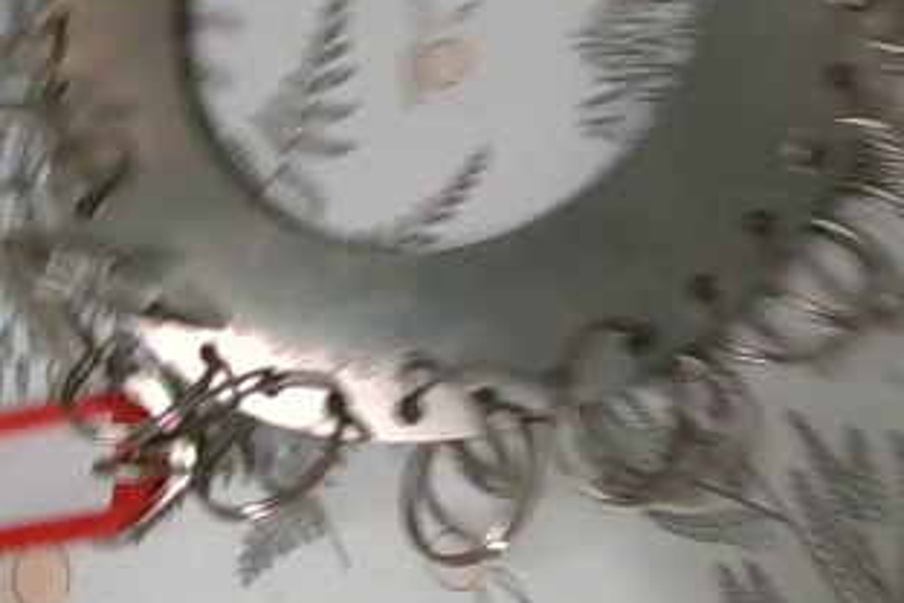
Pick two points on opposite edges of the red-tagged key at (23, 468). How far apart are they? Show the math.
Real size ≈ 2.1 cm
Edge pixels: (15, 409), (34, 544)
Size in pixels = sqrt((34 - 15)^2 + (544 - 409)^2) = 136 px
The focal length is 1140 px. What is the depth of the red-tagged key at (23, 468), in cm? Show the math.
Depth = focal length * real size / size in pixels = 1140 * 2.1 / 136 = 17.6 cm
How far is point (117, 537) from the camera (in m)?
0.170
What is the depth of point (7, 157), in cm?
18.9
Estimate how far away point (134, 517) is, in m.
0.169
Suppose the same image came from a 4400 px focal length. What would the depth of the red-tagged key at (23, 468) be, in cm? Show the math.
Depth = focal length * real size / size in pixels = 4400 * 2.1 / 136 = 67.9 cm
